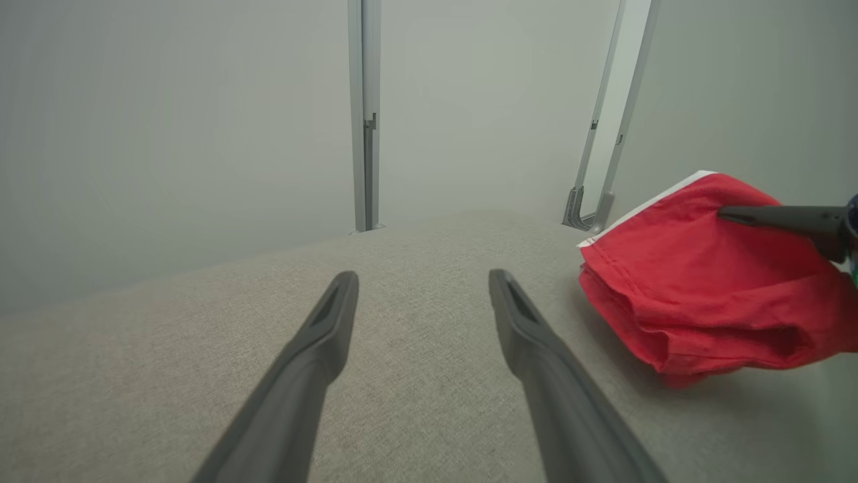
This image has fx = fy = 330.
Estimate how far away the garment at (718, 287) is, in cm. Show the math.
True size ≈ 15.2 cm
Edges: (660, 194), (770, 368)
Size in pixels = √((770 − 660)² + (368 − 194)²) = 206 px
Distance = focal length × true size / size in pixels = 330 × 15.2 / 206 = 24.3 cm
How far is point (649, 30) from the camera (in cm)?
101.6
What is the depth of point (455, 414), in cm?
19.1
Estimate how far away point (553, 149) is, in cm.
118.7
